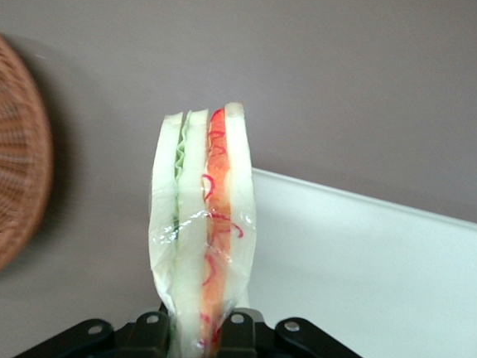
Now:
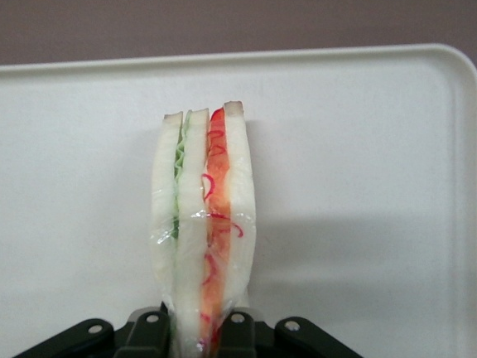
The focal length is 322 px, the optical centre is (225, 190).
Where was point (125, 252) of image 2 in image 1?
[300, 294]
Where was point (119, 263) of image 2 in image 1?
[294, 299]
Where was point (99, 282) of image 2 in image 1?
[279, 306]
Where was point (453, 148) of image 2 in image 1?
out of view
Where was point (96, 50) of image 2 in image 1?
[326, 174]
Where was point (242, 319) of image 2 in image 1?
on the gripper
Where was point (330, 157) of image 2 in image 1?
[439, 278]
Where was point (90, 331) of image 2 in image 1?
on the gripper
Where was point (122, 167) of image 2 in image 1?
[317, 246]
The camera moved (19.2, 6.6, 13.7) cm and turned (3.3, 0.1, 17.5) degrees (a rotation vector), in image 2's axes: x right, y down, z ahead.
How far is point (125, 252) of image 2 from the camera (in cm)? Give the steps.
Match in image 1: (300, 294)
Lens distortion: small
Without the rotation = (300, 294) rotated by (-3.3, -0.1, -17.5) degrees = (332, 286)
Disparity in x = 332 − 125 = 207 px
Pixels from centre = 332 − 225 = 107 px
Depth = (focal length × move right − pixels from centre × move ahead) / disparity = (322 × 19.2 − 107 × 13.7) / 207 = (6182.4 − 1465.9) / 207 = 4716.5 / 207 = 22.8 cm
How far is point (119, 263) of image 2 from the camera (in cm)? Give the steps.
Match in image 1: (294, 299)
Lens distortion: small
Without the rotation = (294, 299) rotated by (-3.3, -0.1, -17.5) degrees = (328, 293)
Disparity in x = 328 − 119 = 209 px
Pixels from centre = 328 − 225 = 103 px
Depth = (focal length × move right − pixels from centre × move ahead) / disparity = (322 × 19.2 − 103 × 13.7) / 209 = (6182.4 − 1411.1) / 209 = 4771.3 / 209 = 22.8 cm
